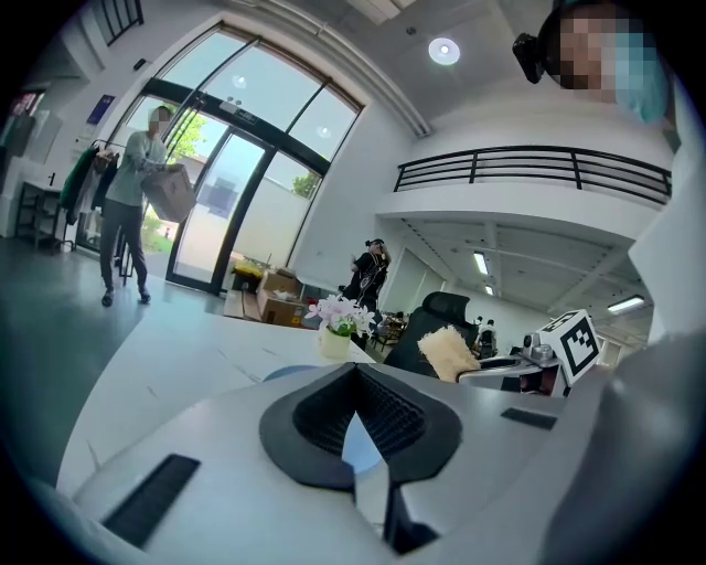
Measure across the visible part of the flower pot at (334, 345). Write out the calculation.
True span ≈ 10.1 cm
Opposite edges: (318, 341), (349, 346)
Span in the image = √((349 − 318)² + (346 − 341)²) = 31 px
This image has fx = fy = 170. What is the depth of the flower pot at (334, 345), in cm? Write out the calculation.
Depth = focal length × true span ÷ span in the image = 170 × 10.1 ÷ 31 = 55.4 cm
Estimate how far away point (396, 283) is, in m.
4.126
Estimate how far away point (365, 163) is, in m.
2.742
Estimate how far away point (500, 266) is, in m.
3.149
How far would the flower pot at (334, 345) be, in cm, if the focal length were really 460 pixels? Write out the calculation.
Depth = focal length × true span ÷ span in the image = 460 × 10.1 ÷ 31 = 149.9 cm
